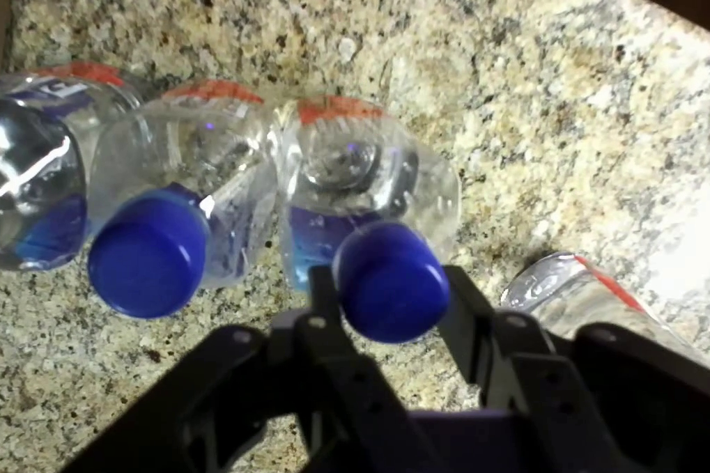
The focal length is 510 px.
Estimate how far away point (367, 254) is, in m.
0.140
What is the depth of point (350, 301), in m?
0.139
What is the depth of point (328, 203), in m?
0.173
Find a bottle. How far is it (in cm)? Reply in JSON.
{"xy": [184, 175], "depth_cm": 16.0}
